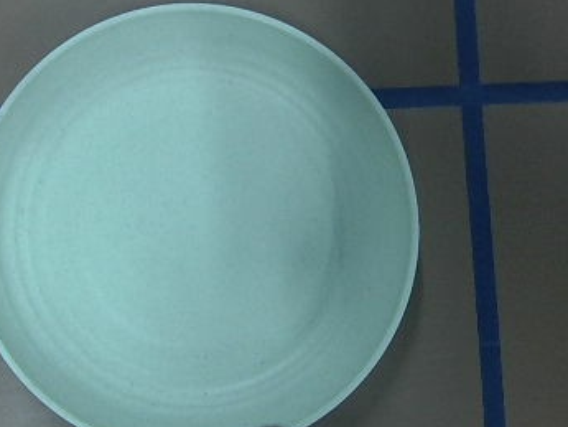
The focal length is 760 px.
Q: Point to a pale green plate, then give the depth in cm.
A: (191, 226), 35.6 cm
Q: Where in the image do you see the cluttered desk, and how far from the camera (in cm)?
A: I can't tell, because I don't see any cluttered desk.
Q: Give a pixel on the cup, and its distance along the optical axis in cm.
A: I can't find the cup in this picture.
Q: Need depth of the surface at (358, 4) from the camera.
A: ~37.3 cm
